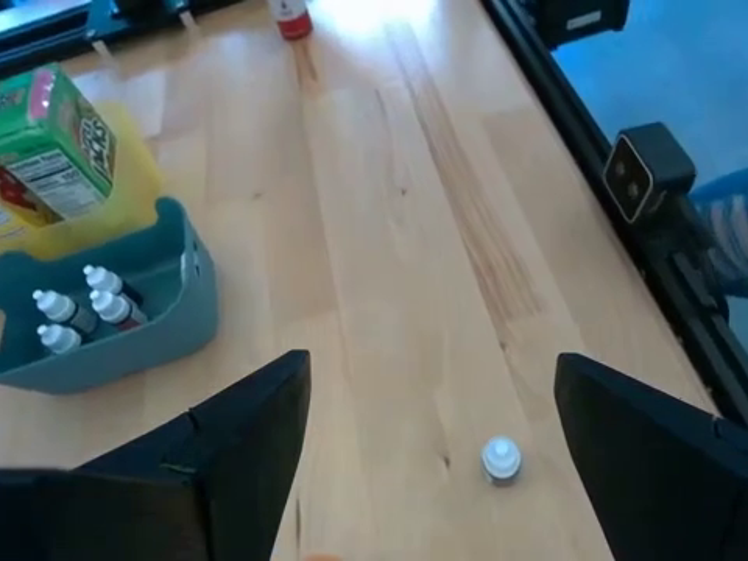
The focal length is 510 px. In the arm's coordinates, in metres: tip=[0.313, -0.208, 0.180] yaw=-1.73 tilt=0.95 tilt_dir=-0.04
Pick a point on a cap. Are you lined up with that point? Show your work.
Cap: pixel (499, 454)
Where the gripper would land if lowered vertically: (465, 519)
Gap right in the picture: about 0.019 m
Gap up in the picture: about 0.020 m
Picture right, in the arm's axes = (cos(yaw), sin(yaw)) = (cos(-1.73), sin(-1.73)) = (-0.159, -0.987)
Picture up, in the arm's axes = (-sin(yaw), cos(yaw)) = (0.987, -0.159)
Move = gap right * picture right + gap up * picture up = 0.019 * (-0.159, -0.987) + 0.020 * (0.987, -0.159) = (0.017, -0.022) m
Goal = tip + move = (0.313, -0.208) + (0.017, -0.022) = (0.330, -0.230) m
Length of the move = sqrt(0.017^2 + (-0.022)^2) = 0.028 m
Lined up (within 0.02 m)? 0.028 >= 0.02, so no
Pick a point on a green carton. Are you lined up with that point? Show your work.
Green carton: pixel (53, 141)
Where the gripper would land if lowered vertically: (465, 519)
Gap right in the picture: about -0.234 m
Gap up in the picture: about 0.206 m
Picture right, in the arm's axes = (cos(yaw), sin(yaw)) = (cos(-1.73), sin(-1.73)) = (-0.159, -0.987)
Picture up, in the arm's axes = (-sin(yaw), cos(yaw)) = (0.987, -0.159)
Move = gap right * picture right + gap up * picture up = -0.234 * (-0.159, -0.987) + 0.206 * (0.987, -0.159) = (0.241, 0.198) m
Goal = tip + move = (0.313, -0.208) + (0.241, 0.198) = (0.554, -0.010) m
Length of the move = sqrt(0.241^2 + 0.198^2) = 0.312 m
Lined up (within 0.02 m)? 0.312 >= 0.02, so no
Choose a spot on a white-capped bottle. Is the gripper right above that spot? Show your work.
White-capped bottle: pixel (59, 337)
Where the gripper would land if lowered vertically: (465, 519)
Gap right in the picture: about -0.249 m
Gap up in the picture: about 0.109 m
Picture right, in the arm's axes = (cos(yaw), sin(yaw)) = (cos(-1.73), sin(-1.73)) = (-0.159, -0.987)
Picture up, in the arm's axes = (-sin(yaw), cos(yaw)) = (0.987, -0.159)
Move = gap right * picture right + gap up * picture up = -0.249 * (-0.159, -0.987) + 0.109 * (0.987, -0.159) = (0.147, 0.228) m
Goal = tip + move = (0.313, -0.208) + (0.147, 0.228) = (0.460, 0.020) m
Length of the move = sqrt(0.147^2 + 0.228^2) = 0.271 m
Lined up (within 0.02 m)? 0.271 >= 0.02, so no
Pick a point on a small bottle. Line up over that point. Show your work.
Small bottle: pixel (56, 304)
Where the gripper would land if lowered vertically: (465, 519)
Gap right in the picture: about -0.263 m
Gap up in the picture: about 0.136 m
Picture right, in the arm's axes = (cos(yaw), sin(yaw)) = (cos(-1.73), sin(-1.73)) = (-0.159, -0.987)
Picture up, in the arm's axes = (-sin(yaw), cos(yaw)) = (0.987, -0.159)
Move = gap right * picture right + gap up * picture up = -0.263 * (-0.159, -0.987) + 0.136 * (0.987, -0.159) = (0.176, 0.238) m
Goal = tip + move = (0.313, -0.208) + (0.176, 0.238) = (0.489, 0.030) m
Length of the move = sqrt(0.176^2 + 0.238^2) = 0.296 m
Lined up already (within 0.02 m)? 0.296 >= 0.02, so no
